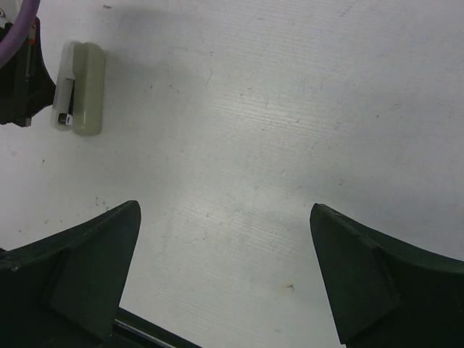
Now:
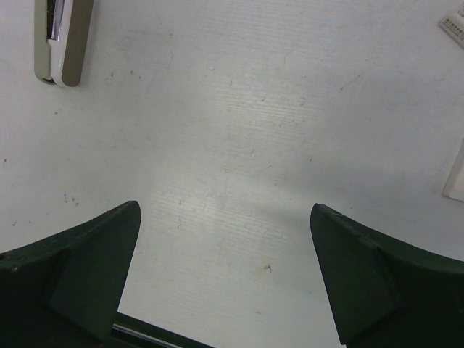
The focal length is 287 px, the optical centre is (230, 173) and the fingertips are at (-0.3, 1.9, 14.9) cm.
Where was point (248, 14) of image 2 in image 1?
[288, 37]
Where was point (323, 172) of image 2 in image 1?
[353, 196]
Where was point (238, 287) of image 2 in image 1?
[258, 303]
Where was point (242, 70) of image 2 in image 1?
[279, 91]
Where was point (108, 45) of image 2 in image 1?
[150, 58]
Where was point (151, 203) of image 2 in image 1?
[179, 213]
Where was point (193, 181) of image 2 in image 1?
[223, 195]
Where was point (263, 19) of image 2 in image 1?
[303, 43]
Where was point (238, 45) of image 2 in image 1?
[276, 67]
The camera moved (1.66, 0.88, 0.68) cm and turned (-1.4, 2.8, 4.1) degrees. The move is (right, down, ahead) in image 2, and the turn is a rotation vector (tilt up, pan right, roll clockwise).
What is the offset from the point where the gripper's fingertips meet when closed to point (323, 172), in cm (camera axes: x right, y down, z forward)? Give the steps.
Same point in image 1: (353, 196)
Lens distortion: small
With the camera's turn undone = (353, 196) rotated by (1.4, -2.8, -4.1) degrees = (338, 180)
Shift in x = 338 − 323 = 15 px
Pixels from centre = 338 − 230 = 108 px
Depth = (focal length × move right − pixels from centre × move ahead) / shift = (287 × 1.66 − 108 × 0.68) / 15 = (476.42 − 73.44) / 15 = 402.98 / 15 = 26.9 cm
Right of the camera = (x − centre x) × depth / focal length = (323 − 230) × 26.9 / 287 = 8.7 cm
Down from the camera = (y − centre y) × depth / focal length = (172 − 173) × 26.9 / 287 = -0.1 cm
From the fingertips = (right, down, depth) − fingertips = (8.7, -0.1, 26.9) − (-0.3, 1.9, 14.9) = (9.0, -2.0, 12.0) cm
Would closing now pinch that exact spot? no
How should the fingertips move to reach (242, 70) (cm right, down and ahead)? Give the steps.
Same point in image 1: (279, 91)
Lens distortion: small
With the camera's turn undone = (279, 91) rotated by (1.4, -2.8, -4.1) degrees = (259, 81)
Shift in x = 259 − 242 = 17 px
Pixels from centre = 259 − 230 = 29 px
Depth = (focal length × move right − pixels from centre × move ahead) / shift = (287 × 1.66 − 29 × 0.68) / 17 = (476.42 − 19.72) / 17 = 456.7 / 17 = 26.9 cm
Right of the camera = (x − centre x) × depth / focal length = (242 − 230) × 26.9 / 287 = 1.1 cm
Down from the camera = (y − centre y) × depth / focal length = (70 − 173) × 26.9 / 287 = -9.7 cm
From the fingertips = (right, down, depth) − fingertips = (1.1, -9.7, 26.9) − (-0.3, 1.9, 14.9) = (1.4, -11.6, 12.0) cm
Would closing now pinch that exact spot? no
